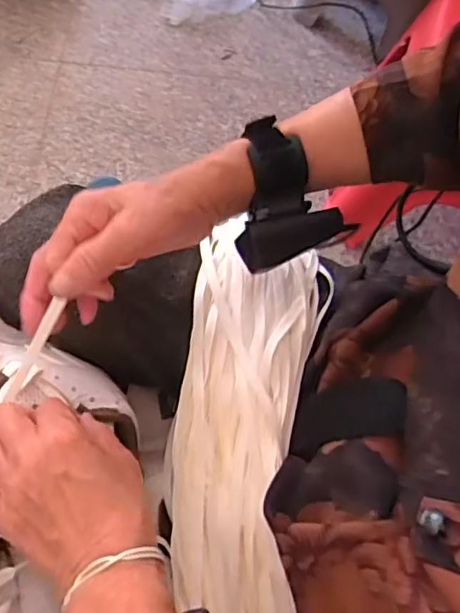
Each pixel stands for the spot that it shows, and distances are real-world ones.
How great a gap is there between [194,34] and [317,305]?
0.845m

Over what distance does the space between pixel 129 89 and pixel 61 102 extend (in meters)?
0.137

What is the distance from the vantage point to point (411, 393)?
31.4 centimetres

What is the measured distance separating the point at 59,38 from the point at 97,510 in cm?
98.1

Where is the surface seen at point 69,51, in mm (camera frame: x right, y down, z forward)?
(-322, -516, 995)

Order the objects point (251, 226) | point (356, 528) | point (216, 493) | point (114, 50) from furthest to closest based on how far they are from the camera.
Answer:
point (114, 50) → point (216, 493) → point (251, 226) → point (356, 528)

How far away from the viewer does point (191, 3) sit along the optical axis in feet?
3.439

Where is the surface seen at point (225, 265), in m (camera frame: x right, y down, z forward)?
(-0.005, -0.037, 0.450)

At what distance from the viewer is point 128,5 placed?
105.9cm

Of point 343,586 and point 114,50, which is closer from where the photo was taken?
point 343,586

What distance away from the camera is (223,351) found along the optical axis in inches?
17.15

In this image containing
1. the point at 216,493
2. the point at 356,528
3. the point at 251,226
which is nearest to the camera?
the point at 356,528

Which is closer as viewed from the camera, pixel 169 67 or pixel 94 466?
pixel 94 466

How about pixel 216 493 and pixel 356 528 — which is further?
pixel 216 493

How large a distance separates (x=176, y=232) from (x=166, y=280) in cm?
10.3

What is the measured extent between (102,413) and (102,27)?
91.6 cm

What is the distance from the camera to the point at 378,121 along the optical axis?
353mm

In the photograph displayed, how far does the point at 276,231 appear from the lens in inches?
14.60

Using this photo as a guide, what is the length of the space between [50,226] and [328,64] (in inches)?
34.83

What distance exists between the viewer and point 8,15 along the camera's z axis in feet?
3.274

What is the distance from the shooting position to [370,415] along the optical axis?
351 mm

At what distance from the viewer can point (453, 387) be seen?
0.290m

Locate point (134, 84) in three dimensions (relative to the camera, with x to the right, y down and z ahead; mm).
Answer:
(-187, -441, 1003)
